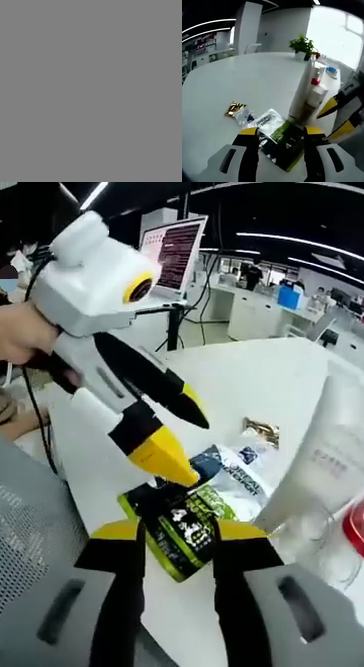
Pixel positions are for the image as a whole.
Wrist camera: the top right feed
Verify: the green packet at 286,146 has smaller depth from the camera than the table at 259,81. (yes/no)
Yes
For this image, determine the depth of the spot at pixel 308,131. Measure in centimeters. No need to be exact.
8 cm
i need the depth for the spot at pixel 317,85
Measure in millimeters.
170 mm
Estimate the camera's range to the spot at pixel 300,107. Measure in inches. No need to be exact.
7 in
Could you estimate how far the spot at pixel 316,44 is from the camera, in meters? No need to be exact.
1.75 m
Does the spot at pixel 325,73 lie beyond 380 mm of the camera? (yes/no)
Yes
